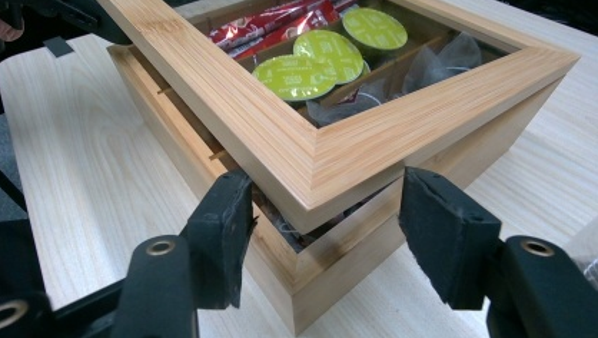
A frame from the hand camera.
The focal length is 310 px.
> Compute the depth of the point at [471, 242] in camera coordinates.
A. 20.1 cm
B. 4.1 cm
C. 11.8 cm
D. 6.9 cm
D.
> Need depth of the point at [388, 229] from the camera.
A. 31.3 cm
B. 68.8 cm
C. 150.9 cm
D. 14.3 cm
D.
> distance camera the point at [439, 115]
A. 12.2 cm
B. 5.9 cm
A.
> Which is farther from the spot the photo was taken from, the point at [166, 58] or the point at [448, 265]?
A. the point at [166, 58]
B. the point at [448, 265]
A.
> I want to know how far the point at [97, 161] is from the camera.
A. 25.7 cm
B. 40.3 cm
A.
